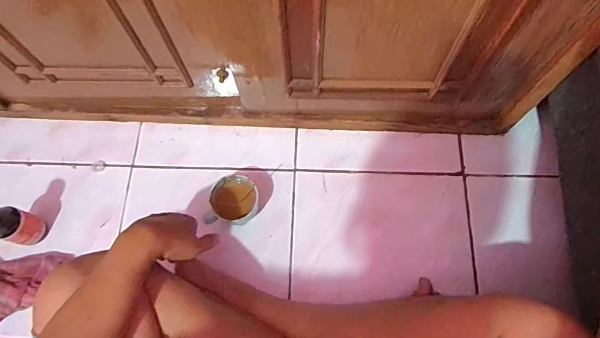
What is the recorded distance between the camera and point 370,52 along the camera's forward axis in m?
0.56

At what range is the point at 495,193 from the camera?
720mm

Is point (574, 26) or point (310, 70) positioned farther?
point (310, 70)

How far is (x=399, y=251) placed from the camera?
68.8 cm

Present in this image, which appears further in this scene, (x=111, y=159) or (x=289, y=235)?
(x=111, y=159)

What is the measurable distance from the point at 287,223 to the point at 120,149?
0.37 m

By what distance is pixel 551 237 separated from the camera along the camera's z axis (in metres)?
0.68

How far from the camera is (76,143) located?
0.79 metres

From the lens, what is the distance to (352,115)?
0.73m

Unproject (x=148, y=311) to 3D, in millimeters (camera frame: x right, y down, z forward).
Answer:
(-185, 174, 493)

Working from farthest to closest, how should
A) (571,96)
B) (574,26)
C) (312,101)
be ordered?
(312,101), (571,96), (574,26)

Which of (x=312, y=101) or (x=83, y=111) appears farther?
(x=83, y=111)

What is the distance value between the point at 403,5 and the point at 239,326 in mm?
461

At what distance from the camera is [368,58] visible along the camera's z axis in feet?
1.86

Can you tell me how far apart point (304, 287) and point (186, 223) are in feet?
0.77

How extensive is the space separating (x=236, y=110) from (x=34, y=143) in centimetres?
42.3

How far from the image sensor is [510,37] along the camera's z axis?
0.52m

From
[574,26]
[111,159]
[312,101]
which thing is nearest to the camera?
[574,26]

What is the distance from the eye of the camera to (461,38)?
52.3 cm

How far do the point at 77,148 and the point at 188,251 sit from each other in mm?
408

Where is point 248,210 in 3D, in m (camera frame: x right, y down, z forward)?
(-0.088, 0.070, 0.683)

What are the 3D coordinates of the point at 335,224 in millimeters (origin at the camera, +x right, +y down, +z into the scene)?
(63, 97, 709)

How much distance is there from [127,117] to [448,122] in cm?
61.7
